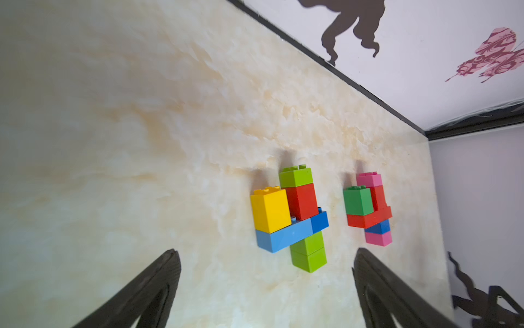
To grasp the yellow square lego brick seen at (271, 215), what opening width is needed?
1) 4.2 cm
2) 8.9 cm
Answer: 1
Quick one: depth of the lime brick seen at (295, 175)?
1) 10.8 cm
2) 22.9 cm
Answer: 2
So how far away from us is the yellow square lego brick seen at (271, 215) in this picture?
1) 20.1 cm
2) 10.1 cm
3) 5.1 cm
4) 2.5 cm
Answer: 1
